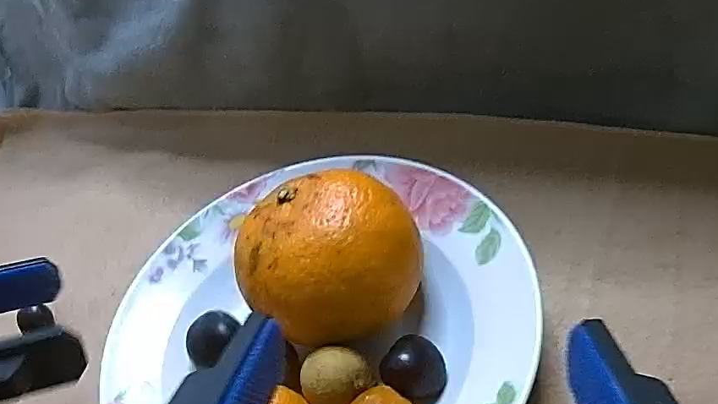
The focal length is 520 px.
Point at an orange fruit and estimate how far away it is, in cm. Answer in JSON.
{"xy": [330, 247], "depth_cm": 17.1}
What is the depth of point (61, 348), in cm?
12.3
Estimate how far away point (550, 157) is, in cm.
24.4
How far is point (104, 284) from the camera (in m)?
0.261
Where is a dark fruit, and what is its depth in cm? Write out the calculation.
Position in the image: (414, 365)
Edges: (388, 351), (445, 384)
Span in the image = √((445 - 388)² + (384 - 351)²) = 66 px
Real span ≈ 2.3 cm
Distance from the camera = focal length × real span / span in the image = 520 × 2.3 / 66 = 18.1 cm
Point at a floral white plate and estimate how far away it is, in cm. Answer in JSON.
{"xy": [480, 308], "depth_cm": 18.7}
